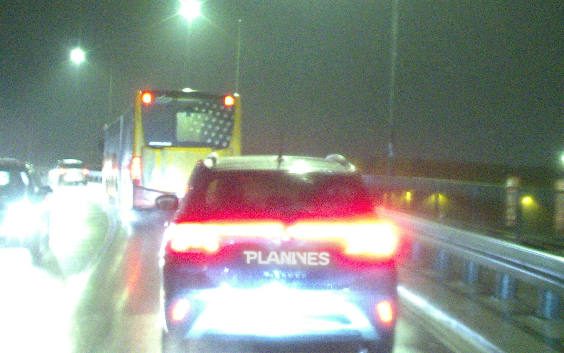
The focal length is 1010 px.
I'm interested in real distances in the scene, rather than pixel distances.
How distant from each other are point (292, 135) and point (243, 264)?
2.84 feet

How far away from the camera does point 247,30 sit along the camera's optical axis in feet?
20.6

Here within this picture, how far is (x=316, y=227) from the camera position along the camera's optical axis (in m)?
6.31

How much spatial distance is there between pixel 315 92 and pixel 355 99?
0.38m

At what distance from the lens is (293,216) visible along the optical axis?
20.9 feet

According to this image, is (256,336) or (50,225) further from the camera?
(50,225)

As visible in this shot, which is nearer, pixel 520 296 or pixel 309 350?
pixel 309 350

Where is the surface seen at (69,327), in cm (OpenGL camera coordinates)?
(-185, -135, -884)

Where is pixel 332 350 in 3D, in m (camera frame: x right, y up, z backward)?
(0.33, -1.10, -6.31)

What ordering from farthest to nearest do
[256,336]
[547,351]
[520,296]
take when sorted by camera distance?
1. [520,296]
2. [547,351]
3. [256,336]

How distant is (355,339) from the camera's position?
6.32 m

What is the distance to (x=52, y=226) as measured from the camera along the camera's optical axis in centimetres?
1553

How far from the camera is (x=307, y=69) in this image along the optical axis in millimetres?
6399

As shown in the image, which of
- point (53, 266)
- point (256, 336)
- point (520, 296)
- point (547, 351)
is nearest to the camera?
point (256, 336)

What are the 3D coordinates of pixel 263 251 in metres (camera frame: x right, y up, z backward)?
(-0.10, -0.49, -6.32)

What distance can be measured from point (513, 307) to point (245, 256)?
4429 millimetres

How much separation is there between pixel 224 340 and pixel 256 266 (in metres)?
0.49

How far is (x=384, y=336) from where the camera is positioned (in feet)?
21.0

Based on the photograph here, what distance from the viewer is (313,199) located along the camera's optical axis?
20.8ft

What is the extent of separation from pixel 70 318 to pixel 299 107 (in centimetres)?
398

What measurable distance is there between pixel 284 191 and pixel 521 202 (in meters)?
12.3

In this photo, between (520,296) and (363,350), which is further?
(520,296)

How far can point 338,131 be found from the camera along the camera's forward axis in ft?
21.1
